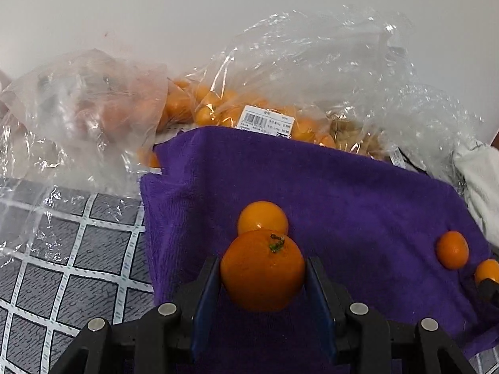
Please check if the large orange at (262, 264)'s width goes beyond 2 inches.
no
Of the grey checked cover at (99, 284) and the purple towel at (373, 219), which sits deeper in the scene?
the purple towel
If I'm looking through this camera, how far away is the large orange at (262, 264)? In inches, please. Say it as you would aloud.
four inches
